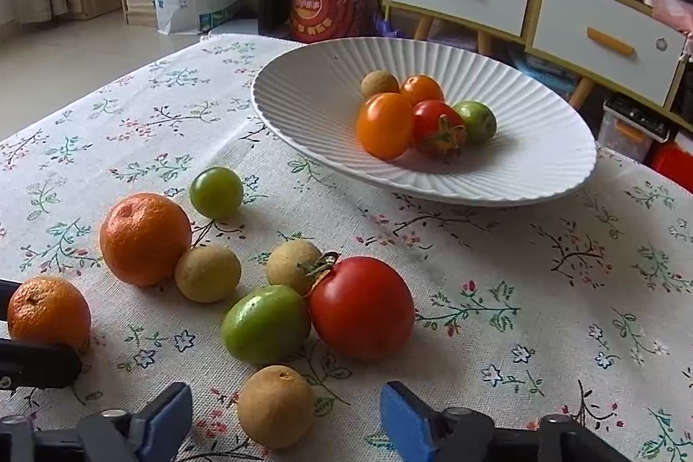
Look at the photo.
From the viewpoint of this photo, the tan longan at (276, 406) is 0.137 metres away.
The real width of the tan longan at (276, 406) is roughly 0.026 metres.
